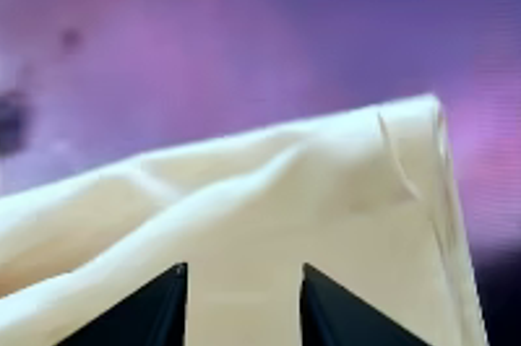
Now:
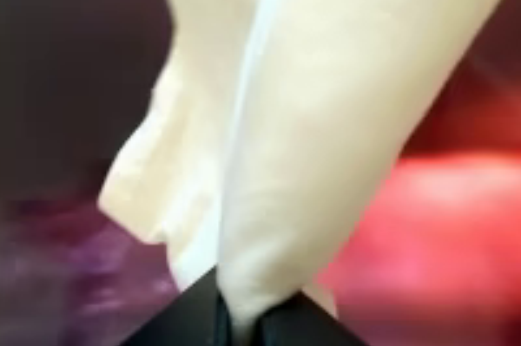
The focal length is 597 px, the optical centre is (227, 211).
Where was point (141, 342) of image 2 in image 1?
on the gripper
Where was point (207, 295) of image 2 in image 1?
on the gripper
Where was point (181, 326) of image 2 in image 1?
on the gripper
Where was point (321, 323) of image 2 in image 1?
on the gripper
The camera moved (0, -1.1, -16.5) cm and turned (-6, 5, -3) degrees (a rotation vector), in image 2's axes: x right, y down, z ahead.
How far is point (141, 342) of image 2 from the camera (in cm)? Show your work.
Match in image 1: it moves with the camera, so can't triangulate
Depth by eye ≈ 11.9 cm
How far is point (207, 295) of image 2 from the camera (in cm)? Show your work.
Match in image 1: it moves with the camera, so can't triangulate
Depth by eye ≈ 14.1 cm
